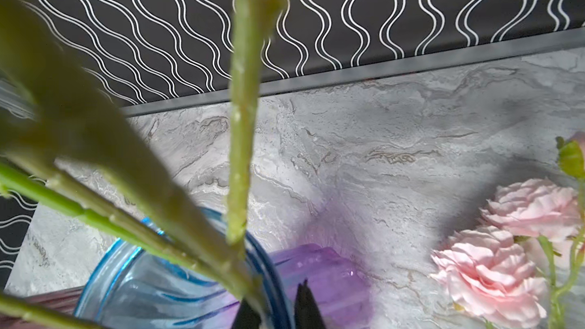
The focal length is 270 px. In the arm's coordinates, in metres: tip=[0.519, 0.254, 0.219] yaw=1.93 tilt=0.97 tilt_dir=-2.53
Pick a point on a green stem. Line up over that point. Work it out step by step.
Green stem: pixel (244, 273)
Spot straight below the gripper: (282, 305)
Error right in the image ~ -0.009 m
Error up in the image ~ 0.009 m
Image right, in the arm's axes = (cos(yaw), sin(yaw)) = (cos(1.93), sin(1.93)) = (-0.352, 0.936)
Image up, in the arm's axes = (-sin(yaw), cos(yaw)) = (-0.936, -0.352)
Move = error right * image right + error up * image up = -0.009 * (-0.352, 0.936) + 0.009 * (-0.936, -0.352) = (-0.005, -0.012) m
Target = tip + move = (0.519, 0.254) + (-0.005, -0.012) = (0.514, 0.242) m
Distance to move = sqrt((-0.005)**2 + (-0.012)**2) = 0.013 m
Lined up already (within 0.02 m)? 0.013 < 0.02, so yes
